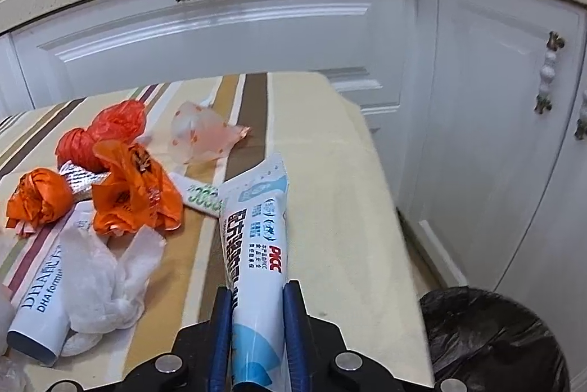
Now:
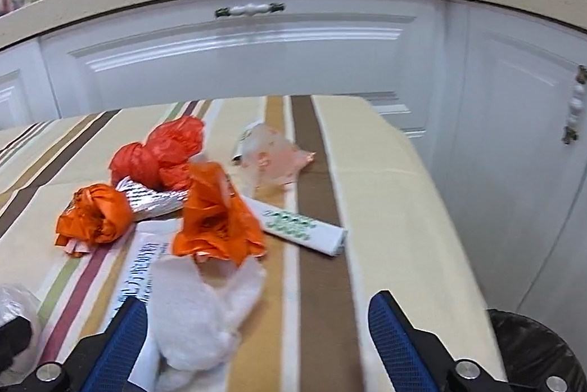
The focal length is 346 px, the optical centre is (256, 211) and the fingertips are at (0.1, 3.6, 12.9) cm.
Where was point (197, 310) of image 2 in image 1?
[87, 276]
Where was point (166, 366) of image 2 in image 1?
[71, 330]
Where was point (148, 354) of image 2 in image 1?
[57, 319]
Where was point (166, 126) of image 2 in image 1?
[109, 110]
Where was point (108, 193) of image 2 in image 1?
[46, 176]
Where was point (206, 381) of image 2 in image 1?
[110, 345]
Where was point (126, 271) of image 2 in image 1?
[55, 246]
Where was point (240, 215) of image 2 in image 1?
[145, 189]
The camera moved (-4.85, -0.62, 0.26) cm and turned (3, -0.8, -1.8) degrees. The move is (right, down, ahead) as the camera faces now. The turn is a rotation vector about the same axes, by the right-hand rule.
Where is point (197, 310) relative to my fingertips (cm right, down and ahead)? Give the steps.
Match in image 1: (87, 276)
Lens distortion: too large to triangulate
Estimated depth ≈ 13.1 cm
Right of the camera ≈ -2.3 cm
Down from the camera ≈ 3.9 cm
From the fingertips = (right, down, depth) − fingertips = (-2.3, 3.9, 13.1) − (0.1, 3.6, 12.9) = (-2.4, 0.3, 0.2) cm
Would closing now pinch that exact spot? maybe
